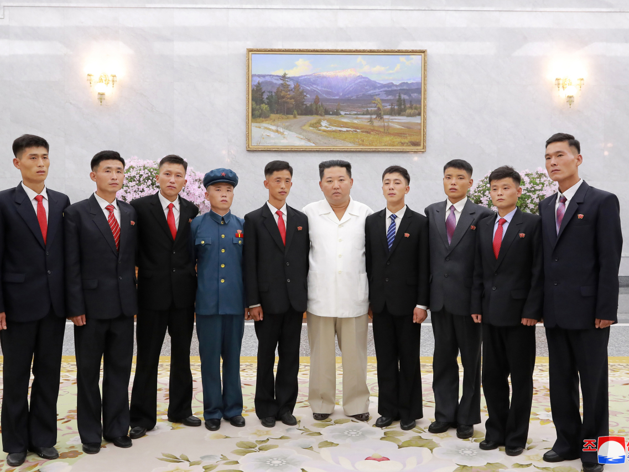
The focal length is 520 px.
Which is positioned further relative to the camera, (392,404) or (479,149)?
(479,149)

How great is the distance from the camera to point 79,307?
2.98 m

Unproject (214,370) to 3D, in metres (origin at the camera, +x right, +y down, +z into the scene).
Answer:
(-0.66, 0.89, 3.43)

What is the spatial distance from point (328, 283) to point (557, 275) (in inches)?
55.8

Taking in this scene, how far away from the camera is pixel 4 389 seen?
9.62 feet

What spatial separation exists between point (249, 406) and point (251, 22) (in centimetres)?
737

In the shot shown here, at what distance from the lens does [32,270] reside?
2907mm

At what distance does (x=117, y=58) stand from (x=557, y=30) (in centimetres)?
783

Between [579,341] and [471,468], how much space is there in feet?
2.96

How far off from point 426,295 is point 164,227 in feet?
5.68

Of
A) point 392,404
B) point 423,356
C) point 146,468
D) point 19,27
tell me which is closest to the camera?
point 146,468

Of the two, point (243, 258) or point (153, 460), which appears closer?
point (153, 460)

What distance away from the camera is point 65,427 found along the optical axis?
135 inches

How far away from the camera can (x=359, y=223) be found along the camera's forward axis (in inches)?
140

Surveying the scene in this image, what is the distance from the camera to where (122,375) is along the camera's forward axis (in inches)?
125

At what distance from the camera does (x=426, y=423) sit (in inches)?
136

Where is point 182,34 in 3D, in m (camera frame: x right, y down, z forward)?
(-2.32, -3.55, 9.17)

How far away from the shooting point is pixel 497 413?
3.07m

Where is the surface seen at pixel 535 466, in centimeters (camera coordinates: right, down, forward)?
(120, 126, 280)

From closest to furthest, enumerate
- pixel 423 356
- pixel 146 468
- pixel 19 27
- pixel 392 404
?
pixel 146 468, pixel 392 404, pixel 423 356, pixel 19 27

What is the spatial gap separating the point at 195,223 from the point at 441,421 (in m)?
2.06

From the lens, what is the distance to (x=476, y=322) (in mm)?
3230
